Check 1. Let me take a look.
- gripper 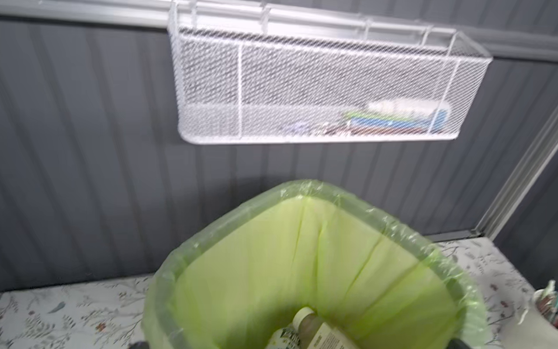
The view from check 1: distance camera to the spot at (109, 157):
47.2 cm
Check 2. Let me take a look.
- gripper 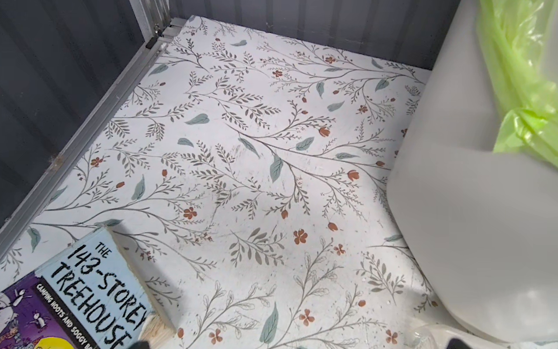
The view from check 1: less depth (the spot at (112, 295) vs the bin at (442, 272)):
the bin at (442, 272)
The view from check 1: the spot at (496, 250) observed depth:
72.9 cm
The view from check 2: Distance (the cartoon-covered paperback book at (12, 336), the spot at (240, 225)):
20.8 cm
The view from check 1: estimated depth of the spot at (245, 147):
51.5 cm
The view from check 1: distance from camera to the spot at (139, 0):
35.4 cm
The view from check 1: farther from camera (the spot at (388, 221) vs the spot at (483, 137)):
the spot at (483, 137)
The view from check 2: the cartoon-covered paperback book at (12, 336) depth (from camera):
25.2 cm
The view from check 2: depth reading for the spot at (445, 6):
43.2 cm
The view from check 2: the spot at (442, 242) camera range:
24.3 cm
